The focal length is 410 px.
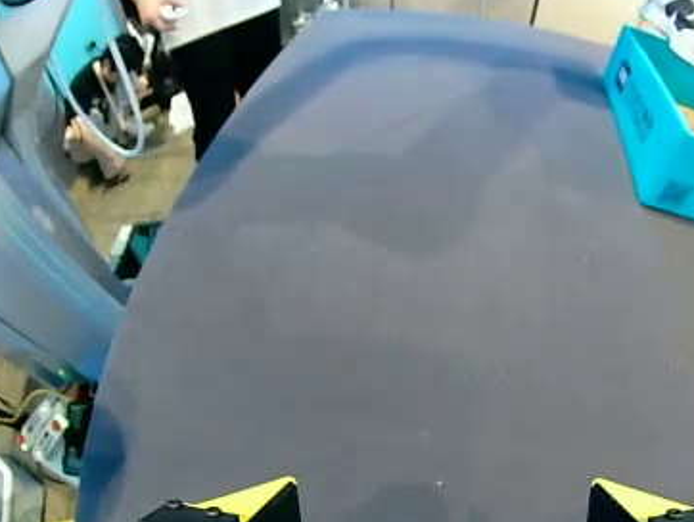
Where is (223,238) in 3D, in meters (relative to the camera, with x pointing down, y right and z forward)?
(-0.032, -0.156, 0.494)

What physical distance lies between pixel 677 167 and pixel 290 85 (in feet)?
2.05

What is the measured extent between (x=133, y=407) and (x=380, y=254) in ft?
1.07

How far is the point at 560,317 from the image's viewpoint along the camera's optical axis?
0.37 meters

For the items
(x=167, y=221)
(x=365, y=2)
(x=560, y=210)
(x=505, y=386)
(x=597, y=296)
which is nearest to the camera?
(x=505, y=386)

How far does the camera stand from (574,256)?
0.41 meters

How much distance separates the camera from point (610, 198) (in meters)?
0.46

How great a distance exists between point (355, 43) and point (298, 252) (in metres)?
0.54

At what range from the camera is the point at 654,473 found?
0.26 meters

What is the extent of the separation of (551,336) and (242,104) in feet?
2.03

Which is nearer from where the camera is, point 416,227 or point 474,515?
point 474,515

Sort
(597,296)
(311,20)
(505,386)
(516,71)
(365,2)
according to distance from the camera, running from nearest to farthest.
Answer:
(505,386), (597,296), (516,71), (311,20), (365,2)

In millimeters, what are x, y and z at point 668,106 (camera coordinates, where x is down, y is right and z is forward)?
(-228, 387, 375)

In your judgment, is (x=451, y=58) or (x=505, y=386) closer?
(x=505, y=386)

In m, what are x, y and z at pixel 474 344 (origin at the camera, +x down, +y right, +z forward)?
(0.080, 0.122, 0.369)

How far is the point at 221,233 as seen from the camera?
1.639 ft

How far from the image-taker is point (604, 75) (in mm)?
610

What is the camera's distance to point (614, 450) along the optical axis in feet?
0.93

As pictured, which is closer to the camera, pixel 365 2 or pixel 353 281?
pixel 353 281

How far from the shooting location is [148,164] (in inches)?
76.45

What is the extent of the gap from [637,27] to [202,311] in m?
0.83

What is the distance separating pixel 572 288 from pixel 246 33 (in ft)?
3.52

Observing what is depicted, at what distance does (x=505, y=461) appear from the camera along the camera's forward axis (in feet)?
0.99
